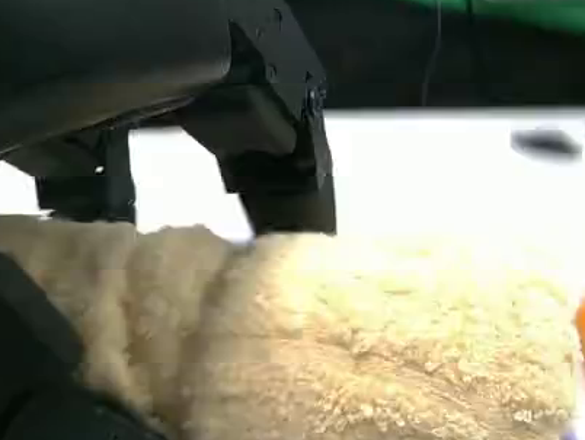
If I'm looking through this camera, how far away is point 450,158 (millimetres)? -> 460 millimetres.
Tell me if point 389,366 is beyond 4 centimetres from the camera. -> Yes.
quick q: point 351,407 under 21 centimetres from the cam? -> Yes.
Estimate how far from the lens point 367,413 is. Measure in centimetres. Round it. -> 9 centimetres.
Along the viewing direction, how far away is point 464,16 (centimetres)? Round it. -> 75 centimetres.
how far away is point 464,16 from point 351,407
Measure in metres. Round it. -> 0.75 metres.
